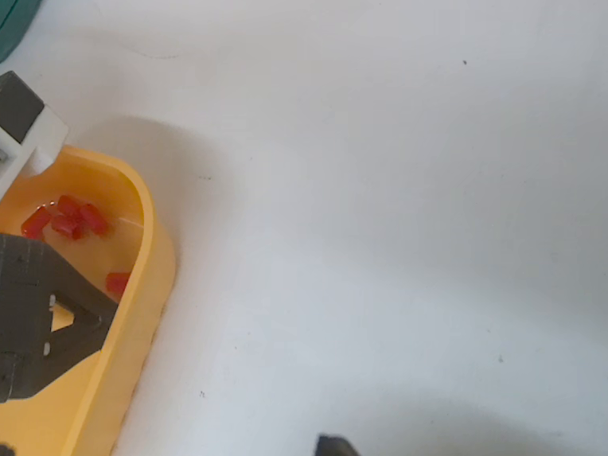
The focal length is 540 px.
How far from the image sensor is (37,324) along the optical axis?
22.7cm

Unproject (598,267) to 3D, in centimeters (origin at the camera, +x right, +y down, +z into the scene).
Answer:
(13.2, 1.5, 30.4)

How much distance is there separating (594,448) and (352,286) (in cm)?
11.5

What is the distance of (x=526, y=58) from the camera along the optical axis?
0.350m

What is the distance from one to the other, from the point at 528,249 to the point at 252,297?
142 millimetres

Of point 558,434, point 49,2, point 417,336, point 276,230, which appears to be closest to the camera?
point 558,434

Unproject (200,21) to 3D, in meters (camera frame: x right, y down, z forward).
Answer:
(-0.083, -0.154, 0.409)

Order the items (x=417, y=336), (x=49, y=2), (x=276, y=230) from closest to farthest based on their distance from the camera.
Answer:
(x=417, y=336)
(x=276, y=230)
(x=49, y=2)

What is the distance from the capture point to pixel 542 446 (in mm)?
281

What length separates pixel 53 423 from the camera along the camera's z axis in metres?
0.312

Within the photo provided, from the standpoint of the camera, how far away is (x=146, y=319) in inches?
11.56

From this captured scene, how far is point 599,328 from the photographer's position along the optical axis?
295mm

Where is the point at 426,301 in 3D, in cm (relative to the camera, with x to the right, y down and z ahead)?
(5.8, 3.3, 30.9)

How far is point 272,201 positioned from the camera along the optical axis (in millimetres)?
343

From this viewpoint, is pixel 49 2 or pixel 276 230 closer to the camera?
pixel 276 230

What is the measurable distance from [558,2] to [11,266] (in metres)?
0.340

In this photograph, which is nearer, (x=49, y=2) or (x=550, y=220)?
(x=550, y=220)

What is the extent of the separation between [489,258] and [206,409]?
6.55 inches

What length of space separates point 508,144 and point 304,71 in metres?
0.129

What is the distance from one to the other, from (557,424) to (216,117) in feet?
0.798

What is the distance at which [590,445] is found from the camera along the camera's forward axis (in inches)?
10.98

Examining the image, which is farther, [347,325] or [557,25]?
[557,25]

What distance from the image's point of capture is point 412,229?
1.063ft
